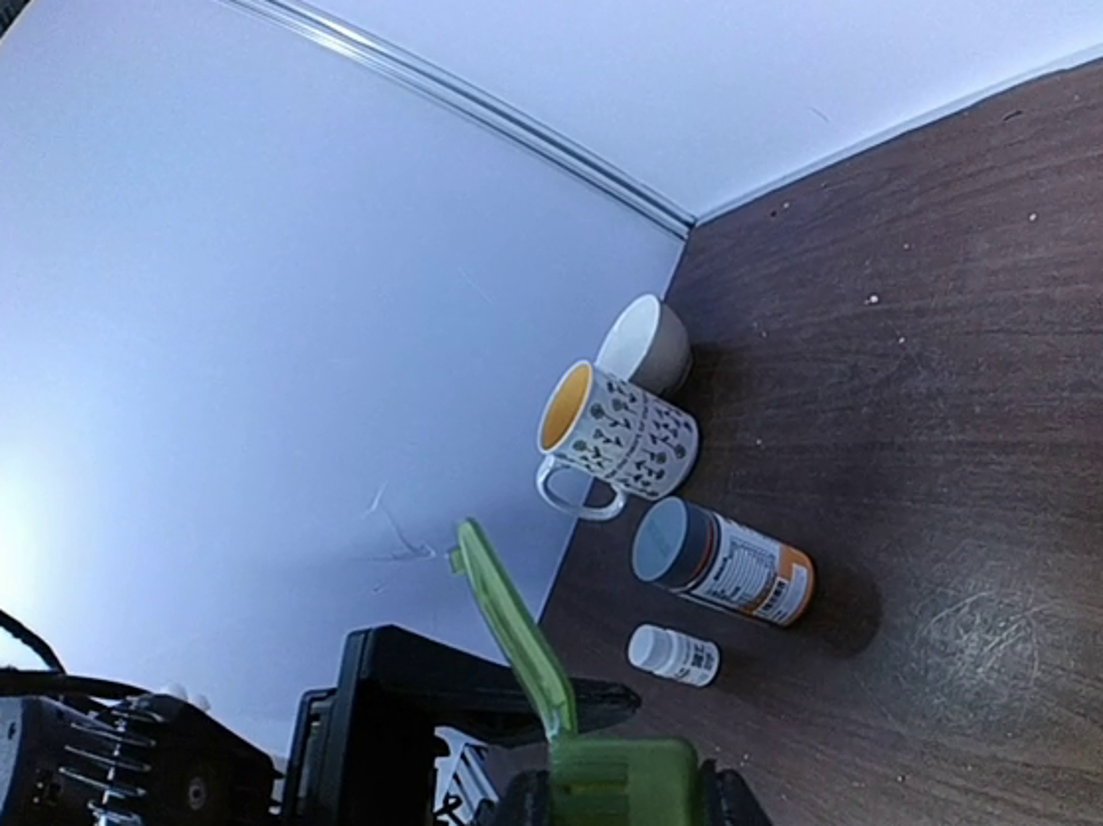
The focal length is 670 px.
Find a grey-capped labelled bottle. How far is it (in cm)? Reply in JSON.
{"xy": [726, 560], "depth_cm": 36.9}
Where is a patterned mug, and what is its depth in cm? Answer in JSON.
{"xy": [617, 441], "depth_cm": 55.2}
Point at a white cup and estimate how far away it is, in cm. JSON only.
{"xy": [647, 340], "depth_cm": 64.5}
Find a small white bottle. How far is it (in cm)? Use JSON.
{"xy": [675, 655], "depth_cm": 43.4}
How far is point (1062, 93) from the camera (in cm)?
35.3
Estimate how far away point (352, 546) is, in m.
0.694
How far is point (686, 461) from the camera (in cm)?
58.1
